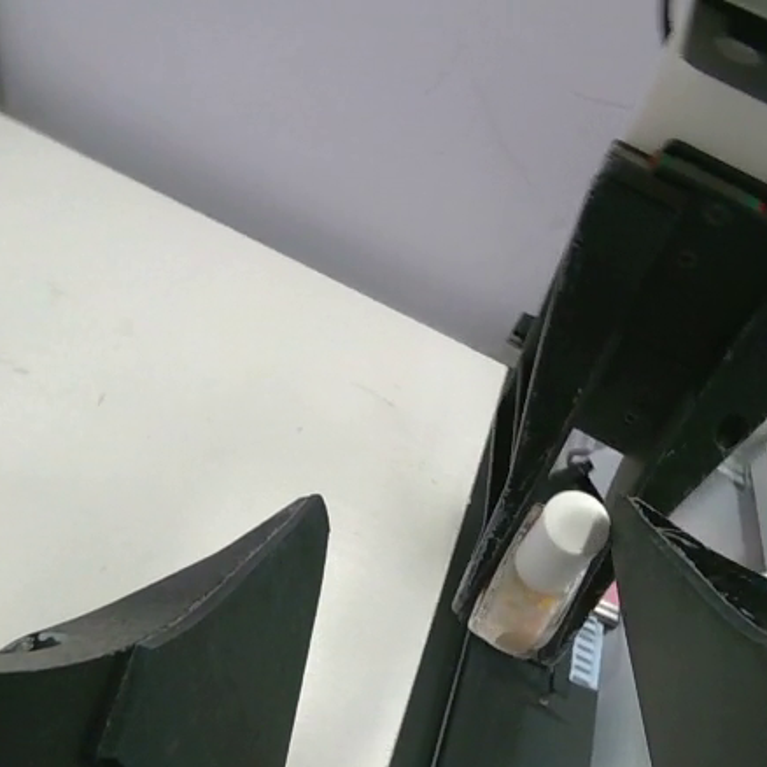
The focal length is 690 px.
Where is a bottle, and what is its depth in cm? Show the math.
Pixel: (524, 603)
Opposite edges: (509, 551), (574, 589)
Size in pixels = sqrt((574 - 509)**2 + (589 - 551)**2) = 75 px
Actual size ~ 1.9 cm
Distance from the camera = focal length * actual size / size in pixels = 690 * 1.9 / 75 = 17.5 cm
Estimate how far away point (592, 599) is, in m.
0.189
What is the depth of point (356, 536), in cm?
62.7
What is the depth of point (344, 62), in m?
0.684
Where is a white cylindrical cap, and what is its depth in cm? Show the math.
Pixel: (569, 533)
Opposite edges: (536, 521), (587, 563)
Size in pixels = sqrt((587 - 536)**2 + (563 - 521)**2) = 66 px
Actual size ~ 1.6 cm
Distance from the camera = focal length * actual size / size in pixels = 690 * 1.6 / 66 = 16.7 cm
